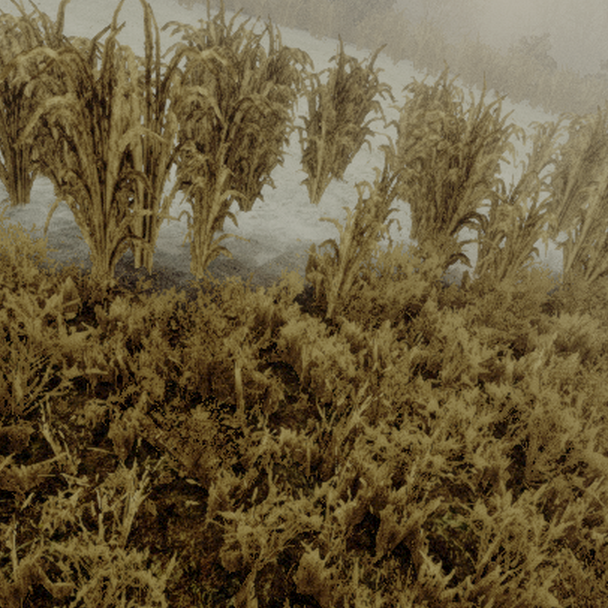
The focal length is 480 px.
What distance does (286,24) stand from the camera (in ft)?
65.1

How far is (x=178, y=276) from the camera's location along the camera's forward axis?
4357mm

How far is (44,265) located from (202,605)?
291 cm

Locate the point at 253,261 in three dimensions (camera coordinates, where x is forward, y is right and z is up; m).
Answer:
(4.81, -0.46, 0.44)

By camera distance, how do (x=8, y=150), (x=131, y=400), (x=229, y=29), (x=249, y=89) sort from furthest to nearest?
(x=229, y=29) > (x=249, y=89) > (x=8, y=150) > (x=131, y=400)

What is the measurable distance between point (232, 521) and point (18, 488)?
1021 mm

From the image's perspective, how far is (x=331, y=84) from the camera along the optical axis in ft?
18.5

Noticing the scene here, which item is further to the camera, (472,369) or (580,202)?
(580,202)

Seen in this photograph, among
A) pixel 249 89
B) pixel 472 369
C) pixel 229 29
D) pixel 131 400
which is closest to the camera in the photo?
pixel 131 400

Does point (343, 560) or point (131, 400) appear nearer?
point (343, 560)

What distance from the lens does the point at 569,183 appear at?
254 inches

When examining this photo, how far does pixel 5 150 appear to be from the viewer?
4360 mm

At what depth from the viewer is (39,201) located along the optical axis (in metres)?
5.00

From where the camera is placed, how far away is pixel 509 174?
9929mm

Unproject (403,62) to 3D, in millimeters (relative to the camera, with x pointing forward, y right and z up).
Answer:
(20614, 4580, 11051)

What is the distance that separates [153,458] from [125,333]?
101 centimetres

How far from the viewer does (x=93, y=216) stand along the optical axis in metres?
3.53

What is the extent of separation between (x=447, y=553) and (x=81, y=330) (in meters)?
2.76

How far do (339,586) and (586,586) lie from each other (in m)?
1.24

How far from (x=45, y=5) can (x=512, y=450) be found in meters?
14.9

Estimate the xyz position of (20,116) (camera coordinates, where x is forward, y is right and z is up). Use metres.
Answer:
(4.32, -2.37, 1.62)

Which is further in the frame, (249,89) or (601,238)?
(249,89)

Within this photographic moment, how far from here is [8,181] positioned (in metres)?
4.52
